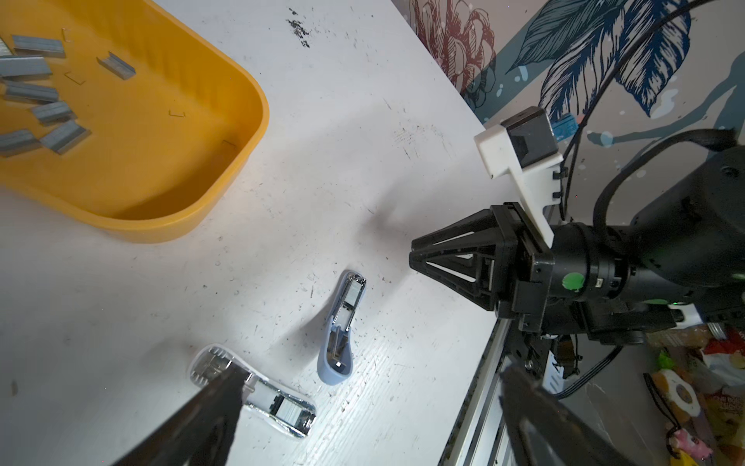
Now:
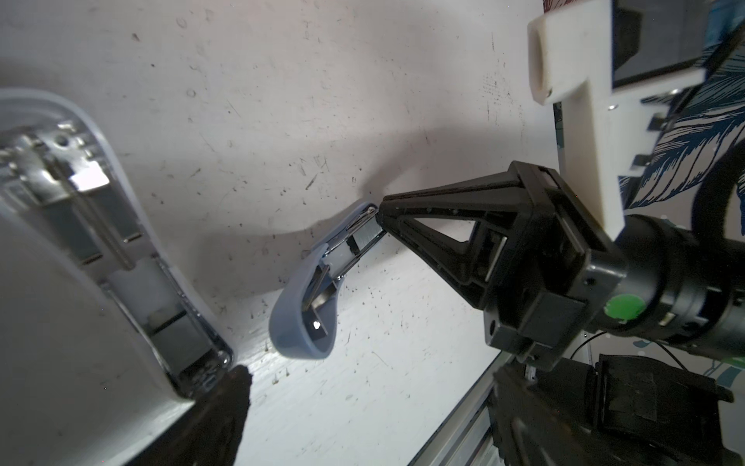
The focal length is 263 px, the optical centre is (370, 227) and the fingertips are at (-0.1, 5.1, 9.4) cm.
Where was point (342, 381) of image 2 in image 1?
[383, 391]
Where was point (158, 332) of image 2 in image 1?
[277, 412]
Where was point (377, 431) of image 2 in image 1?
[421, 409]
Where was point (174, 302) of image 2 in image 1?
[277, 395]
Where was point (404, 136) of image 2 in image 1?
[354, 221]
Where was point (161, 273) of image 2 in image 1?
[266, 385]
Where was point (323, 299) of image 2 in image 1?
[341, 348]
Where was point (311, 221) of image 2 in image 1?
[321, 312]
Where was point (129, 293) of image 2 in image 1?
[258, 401]
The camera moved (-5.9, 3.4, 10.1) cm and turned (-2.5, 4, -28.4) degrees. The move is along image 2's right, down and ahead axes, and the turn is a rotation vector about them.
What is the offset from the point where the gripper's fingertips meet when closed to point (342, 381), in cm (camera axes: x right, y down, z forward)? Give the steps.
Match in image 1: (383, 391)
Lens distortion: small, but non-square pixels can throw off triangulation
Depth ~ 16.5 cm
Right of the camera ~ -1.8 cm
Down from the camera ~ 9.1 cm
From the fingertips = (right, down, depth) - fingertips = (-1.8, 9.1, 16.5) - (-0.1, 5.1, 9.4) = (-1.7, 4.0, 7.1) cm
Would closing now pinch that exact spot? no
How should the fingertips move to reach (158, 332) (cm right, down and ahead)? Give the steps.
Match in image 1: (277, 412)
Lens distortion: small, but non-square pixels can throw off triangulation
Depth ~ 9.6 cm
Right of the camera ~ -7.8 cm
Down from the camera ~ 3.6 cm
From the fingertips = (right, down, depth) - fingertips = (-7.8, 3.6, 9.6) - (-0.1, 5.1, 9.4) = (-7.7, -1.5, 0.2) cm
Would closing now pinch that exact spot? no
